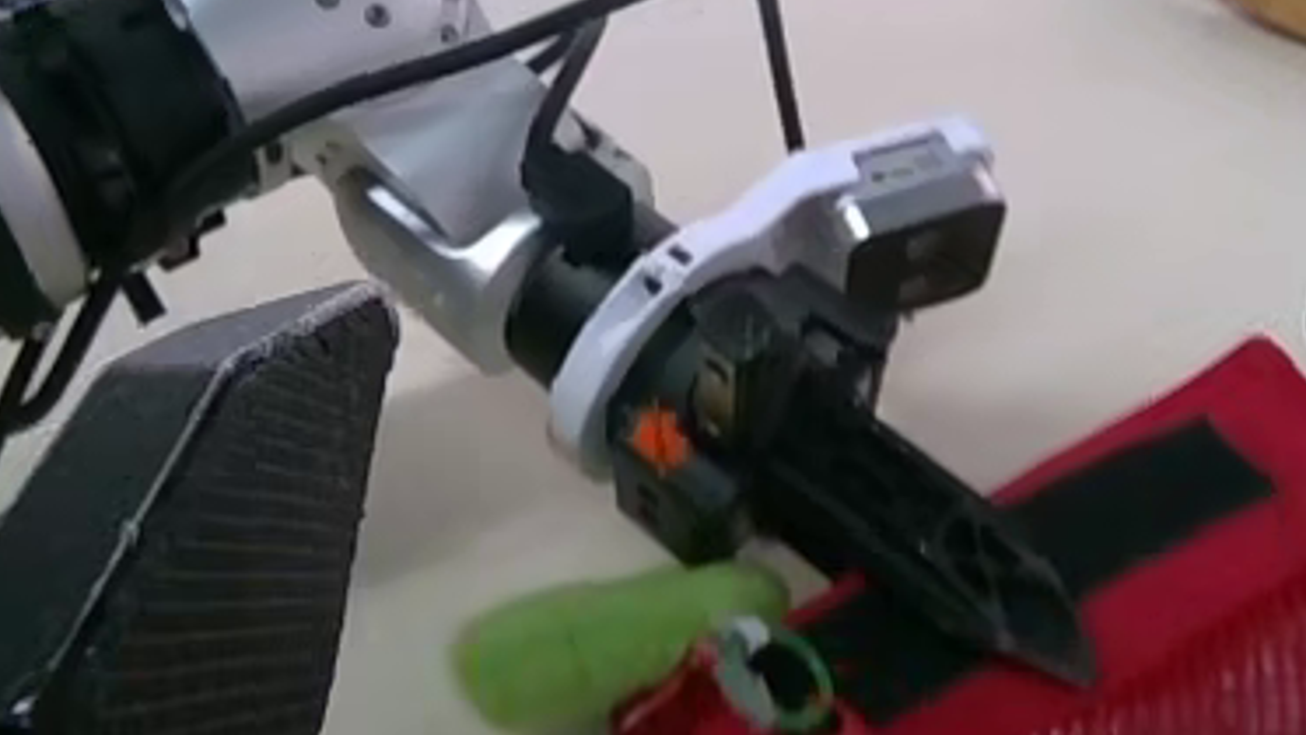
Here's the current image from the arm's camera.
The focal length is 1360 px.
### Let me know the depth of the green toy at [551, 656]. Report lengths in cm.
26.8cm

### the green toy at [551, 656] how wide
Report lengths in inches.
0.8in

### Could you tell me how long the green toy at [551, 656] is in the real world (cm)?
6.7cm

